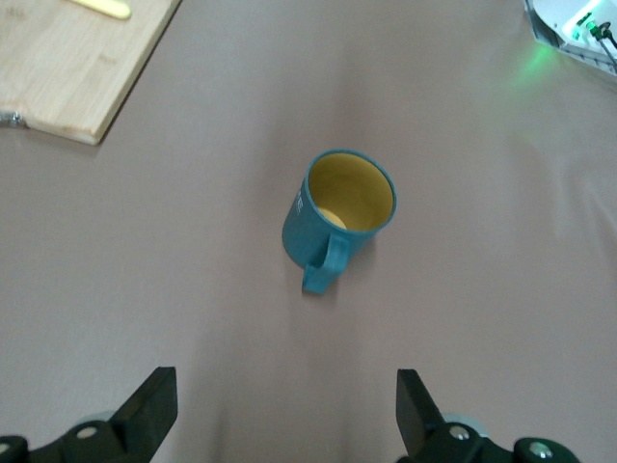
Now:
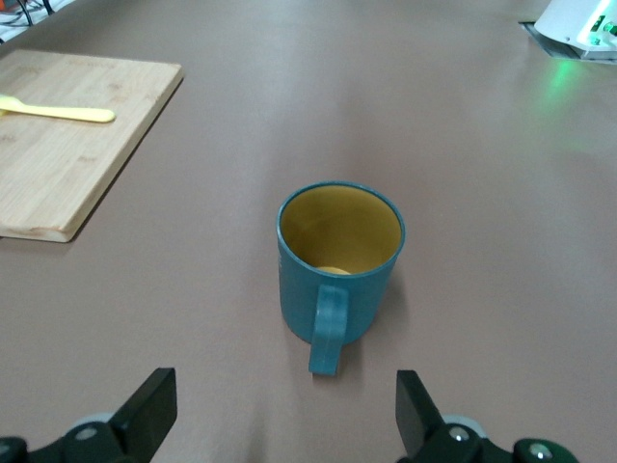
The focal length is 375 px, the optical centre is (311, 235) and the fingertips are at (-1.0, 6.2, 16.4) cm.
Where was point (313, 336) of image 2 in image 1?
[317, 268]
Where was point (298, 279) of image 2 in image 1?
[312, 223]
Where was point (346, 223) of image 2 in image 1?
[350, 182]
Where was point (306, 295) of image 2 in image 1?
[315, 237]
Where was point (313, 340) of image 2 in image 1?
[315, 269]
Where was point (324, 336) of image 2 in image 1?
[328, 269]
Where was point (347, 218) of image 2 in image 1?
[352, 179]
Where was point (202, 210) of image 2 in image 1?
[217, 135]
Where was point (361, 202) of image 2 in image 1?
[367, 171]
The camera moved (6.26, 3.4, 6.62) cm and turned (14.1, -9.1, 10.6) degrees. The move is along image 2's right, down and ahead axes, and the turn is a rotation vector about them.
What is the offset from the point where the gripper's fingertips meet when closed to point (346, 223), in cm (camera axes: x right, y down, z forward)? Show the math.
Match in image 1: (350, 182)
Lens distortion: small
Corrected for the turn = (350, 182) rotated by (-14.1, 9.1, -10.6) degrees = (409, 262)
Disparity in x = 409 − 346 = 63 px
Pixels from centre = 409 − 311 = 98 px
Depth = (focal length × move right − pixels from centre × move ahead) / disparity = (375 × 6.26 − 98 × 6.62) / 63 = (2347.5 − 648.76) / 63 = 1698.74 / 63 = 27.0 cm
Right of the camera = (x − centre x) × depth / focal length = (346 − 311) × 27.0 / 375 = 2.5 cm
Down from the camera = (y − centre y) × depth / focal length = (223 − 235) × 27.0 / 375 = -0.9 cm
From the fingertips = (right, down, depth) − fingertips = (2.5, -0.9, 27.0) − (-1.0, 6.2, 16.4) = (3.5, -7.1, 10.6) cm
Would the fingertips close on that exact spot? no
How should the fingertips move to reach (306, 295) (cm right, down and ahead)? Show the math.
Match in image 1: (315, 237)
Lens distortion: small
Corrected for the turn = (315, 237) rotated by (-14.1, 9.1, -10.6) degrees = (385, 325)
Disparity in x = 385 − 306 = 79 px
Pixels from centre = 385 − 311 = 74 px
Depth = (focal length × move right − pixels from centre × move ahead) / disparity = (375 × 6.26 − 74 × 6.62) / 79 = (2347.5 − 489.88) / 79 = 1857.62 / 79 = 23.5 cm
Right of the camera = (x − centre x) × depth / focal length = (306 − 311) × 23.5 / 375 = -0.3 cm
Down from the camera = (y − centre y) × depth / focal length = (295 − 235) × 23.5 / 375 = 3.8 cm
From the fingertips = (right, down, depth) − fingertips = (-0.3, 3.8, 23.5) − (-1.0, 6.2, 16.4) = (0.7, -2.4, 7.1) cm
Would the fingertips close on that exact spot? no
